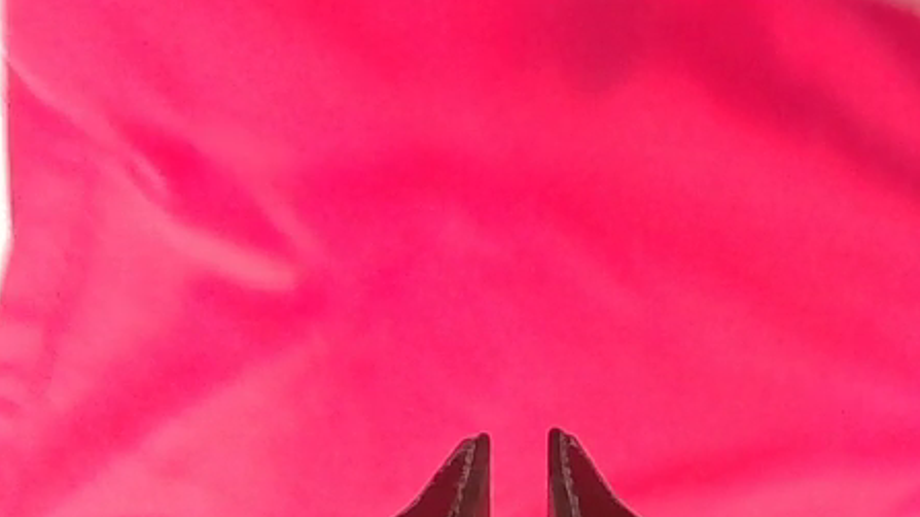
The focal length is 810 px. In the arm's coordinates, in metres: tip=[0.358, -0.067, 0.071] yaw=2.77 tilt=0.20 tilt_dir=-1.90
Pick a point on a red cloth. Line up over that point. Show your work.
Red cloth: pixel (404, 155)
Spot straight below the gripper: (519, 275)
Gap right in the picture ≈ -0.025 m
Gap up in the picture ≈ 0.033 m
Picture right, in the arm's axes = (cos(yaw), sin(yaw)) = (cos(2.77), sin(2.77)) = (-0.932, 0.363)
Picture up, in the arm's axes = (-sin(yaw), cos(yaw)) = (-0.363, -0.932)
Move = gap right × picture right + gap up × picture up = -0.025 × (-0.932, 0.363) + 0.033 × (-0.363, -0.932) = (0.011, -0.040) m
Target = tip + move = (0.358, -0.067) + (0.011, -0.040) = (0.369, -0.107) m
Length of the move = √(0.011² + (-0.040)²) = 0.041 m
Already lined up (within 0.02 m)? 0.041 ≥ 0.02, so no
